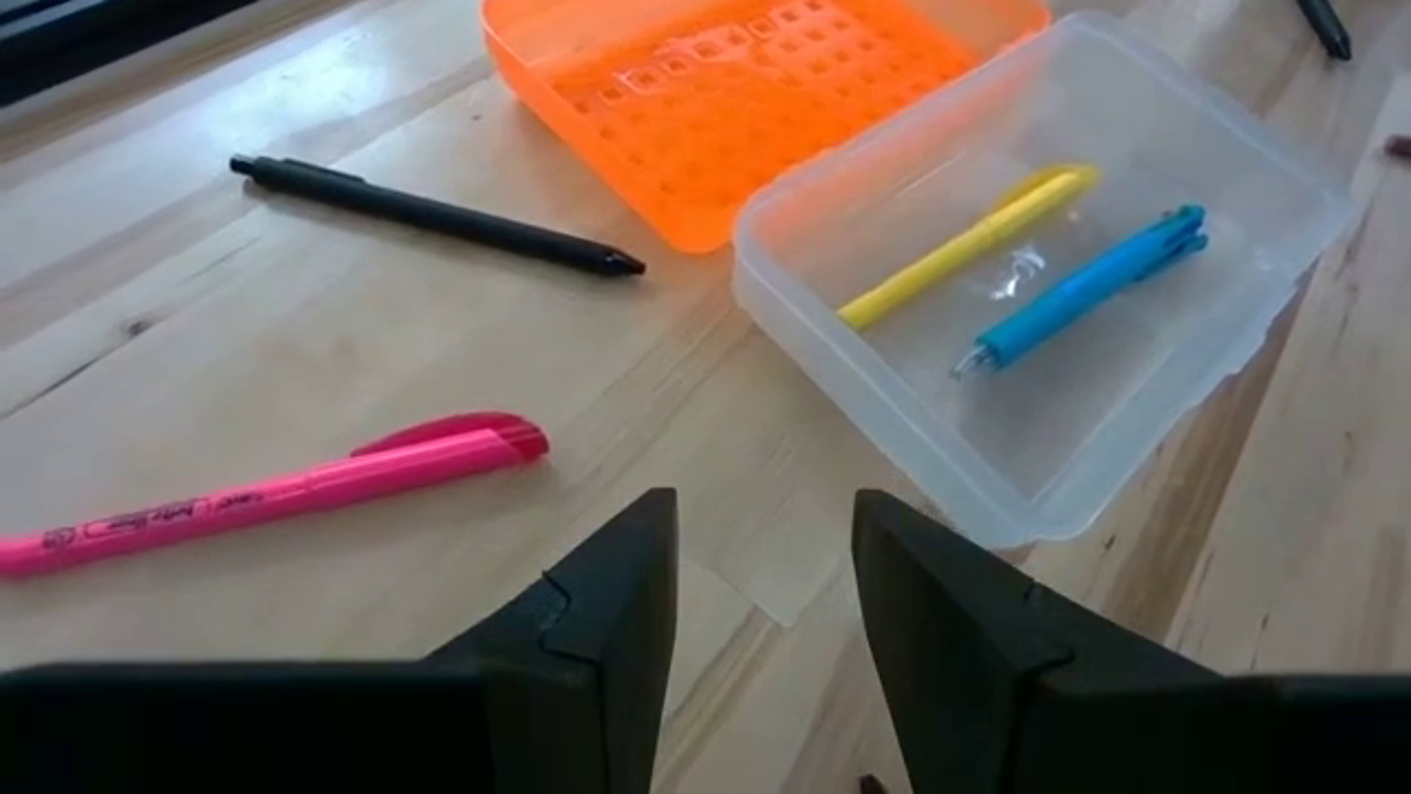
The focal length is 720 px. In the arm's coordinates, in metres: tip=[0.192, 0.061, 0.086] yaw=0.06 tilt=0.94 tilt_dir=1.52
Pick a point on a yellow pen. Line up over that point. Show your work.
Yellow pen: pixel (966, 243)
Where the gripper would land: (698, 669)
Gap right in the picture ~ 0.094 m
Gap up in the picture ~ 0.150 m
Picture right, in the arm's axes = (cos(yaw), sin(yaw)) = (cos(0.06), sin(0.06)) = (0.998, 0.060)
Picture up, in the arm's axes = (-sin(yaw), cos(yaw)) = (-0.060, 0.998)
Move = gap right * picture right + gap up * picture up = 0.094 * (0.998, 0.060) + 0.150 * (-0.060, 0.998) = (0.085, 0.155) m
New position = tip + move = (0.192, 0.061) + (0.085, 0.155) = (0.277, 0.216) m
Distance to move = sqrt(0.085**2 + 0.155**2) = 0.177 m
Lined up before the move (within 0.02 m)? 0.177 >= 0.02, so no
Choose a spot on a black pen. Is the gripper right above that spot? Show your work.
Black pen: pixel (431, 215)
Where the gripper would land: (698, 669)
Gap right in the picture ~ -0.096 m
Gap up in the picture ~ 0.141 m
Picture right, in the arm's axes = (cos(yaw), sin(yaw)) = (cos(0.06), sin(0.06)) = (0.998, 0.060)
Picture up, in the arm's axes = (-sin(yaw), cos(yaw)) = (-0.060, 0.998)
Move = gap right * picture right + gap up * picture up = -0.096 * (0.998, 0.060) + 0.141 * (-0.060, 0.998) = (-0.104, 0.135) m
New position = tip + move = (0.192, 0.061) + (-0.104, 0.135) = (0.088, 0.196) m
Distance to move = sqrt((-0.104)**2 + 0.135**2) = 0.170 m
Lined up (within 0.02 m)? 0.170 >= 0.02, so no
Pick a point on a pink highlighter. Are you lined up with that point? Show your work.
Pink highlighter: pixel (289, 490)
Where the gripper would land: (698, 669)
Gap right in the picture ~ -0.110 m
Gap up in the picture ~ 0.039 m
Picture right, in the arm's axes = (cos(yaw), sin(yaw)) = (cos(0.06), sin(0.06)) = (0.998, 0.060)
Picture up, in the arm's axes = (-sin(yaw), cos(yaw)) = (-0.060, 0.998)
Move = gap right * picture right + gap up * picture up = -0.110 * (0.998, 0.060) + 0.039 * (-0.060, 0.998) = (-0.112, 0.032) m
New position = tip + move = (0.192, 0.061) + (-0.112, 0.032) = (0.080, 0.093) m
Distance to move = sqrt((-0.112)**2 + 0.032**2) = 0.116 m
Lined up (within 0.02 m)? 0.116 >= 0.02, so no
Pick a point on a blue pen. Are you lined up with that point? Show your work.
Blue pen: pixel (1083, 287)
Where the gripper would land: (698, 669)
Gap right in the picture ~ 0.134 m
Gap up in the picture ~ 0.131 m
Picture right, in the arm's axes = (cos(yaw), sin(yaw)) = (cos(0.06), sin(0.06)) = (0.998, 0.060)
Picture up, in the arm's axes = (-sin(yaw), cos(yaw)) = (-0.060, 0.998)
Move = gap right * picture right + gap up * picture up = 0.134 * (0.998, 0.060) + 0.131 * (-0.060, 0.998) = (0.126, 0.139) m
New position = tip + move = (0.192, 0.061) + (0.126, 0.139) = (0.318, 0.200) m
Distance to move = sqrt(0.126**2 + 0.139**2) = 0.188 m
Lined up (within 0.02 m)? 0.188 >= 0.02, so no
